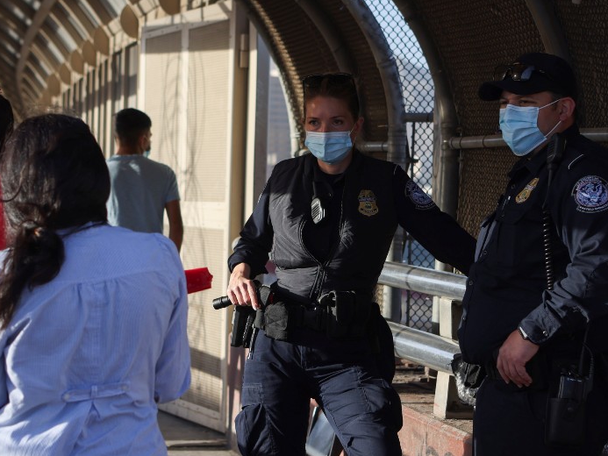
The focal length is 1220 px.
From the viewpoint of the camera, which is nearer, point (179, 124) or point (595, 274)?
point (595, 274)

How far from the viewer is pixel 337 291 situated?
4178mm

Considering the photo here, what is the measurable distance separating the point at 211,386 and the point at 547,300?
567cm

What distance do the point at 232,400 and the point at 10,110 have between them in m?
4.92

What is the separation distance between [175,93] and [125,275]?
7.12 meters

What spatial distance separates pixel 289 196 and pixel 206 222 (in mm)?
4513

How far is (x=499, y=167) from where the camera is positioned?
5.73m

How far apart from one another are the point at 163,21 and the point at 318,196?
5.63 meters

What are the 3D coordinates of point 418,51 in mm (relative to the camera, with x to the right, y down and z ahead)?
(605, -939, 6477)

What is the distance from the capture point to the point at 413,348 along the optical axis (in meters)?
5.25

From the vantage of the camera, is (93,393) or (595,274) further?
(595,274)

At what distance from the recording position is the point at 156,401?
8.57 feet

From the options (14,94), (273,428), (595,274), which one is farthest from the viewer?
(14,94)

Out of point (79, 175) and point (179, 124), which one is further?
point (179, 124)

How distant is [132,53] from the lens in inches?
526

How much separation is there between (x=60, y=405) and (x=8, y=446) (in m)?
0.14

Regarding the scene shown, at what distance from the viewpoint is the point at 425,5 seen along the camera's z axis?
6.05m

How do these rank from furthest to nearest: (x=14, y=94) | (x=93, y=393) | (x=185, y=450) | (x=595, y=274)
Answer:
1. (x=14, y=94)
2. (x=185, y=450)
3. (x=595, y=274)
4. (x=93, y=393)

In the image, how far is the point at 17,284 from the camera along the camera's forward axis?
2381 millimetres

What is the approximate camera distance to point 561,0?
4.95m

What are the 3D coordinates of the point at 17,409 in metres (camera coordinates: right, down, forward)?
(-0.57, 0.36, 2.43)

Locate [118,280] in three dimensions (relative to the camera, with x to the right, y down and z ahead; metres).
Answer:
(-0.37, 0.10, 2.45)

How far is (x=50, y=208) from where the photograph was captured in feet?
8.08
